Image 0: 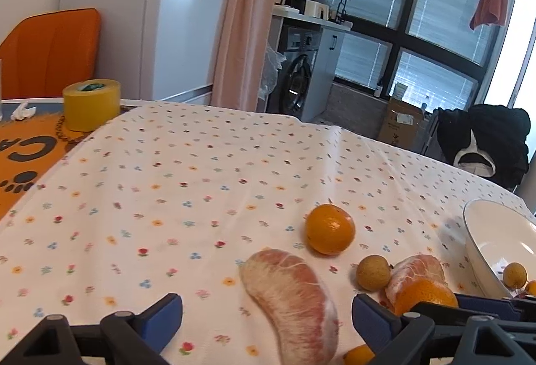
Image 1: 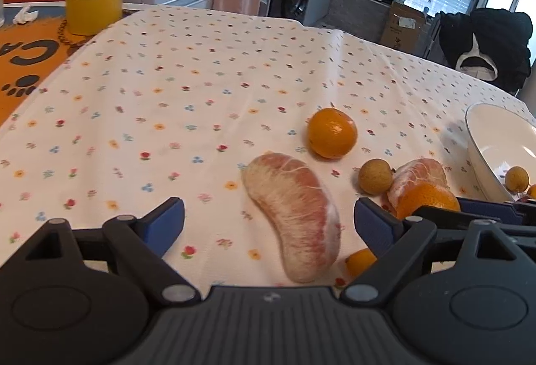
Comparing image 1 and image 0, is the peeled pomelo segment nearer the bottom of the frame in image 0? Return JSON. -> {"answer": "yes"}
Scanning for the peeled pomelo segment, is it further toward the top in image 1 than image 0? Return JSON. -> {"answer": "yes"}
